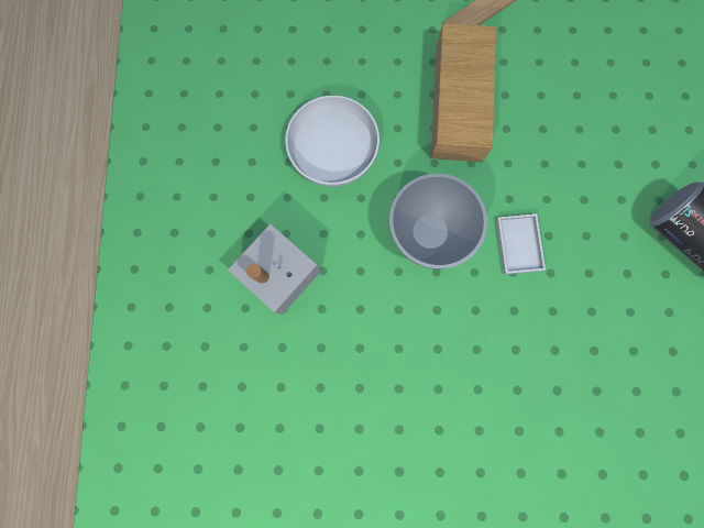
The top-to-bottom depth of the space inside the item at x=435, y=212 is 61 mm.
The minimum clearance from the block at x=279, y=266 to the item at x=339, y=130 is 81 mm.
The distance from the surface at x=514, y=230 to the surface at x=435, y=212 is 108 mm.
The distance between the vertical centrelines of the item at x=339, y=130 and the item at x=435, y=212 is 178 mm.
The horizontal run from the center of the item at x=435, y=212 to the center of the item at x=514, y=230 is 119 mm.
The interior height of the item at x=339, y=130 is 23 mm.
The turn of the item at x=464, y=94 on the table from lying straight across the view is 86°.
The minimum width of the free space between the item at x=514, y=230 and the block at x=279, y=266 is 240 mm.
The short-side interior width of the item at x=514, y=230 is 47 mm.
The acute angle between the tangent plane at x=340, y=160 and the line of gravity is 90°.
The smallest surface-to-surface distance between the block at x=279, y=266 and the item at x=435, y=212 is 96 mm.
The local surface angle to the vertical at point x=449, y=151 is 0°.
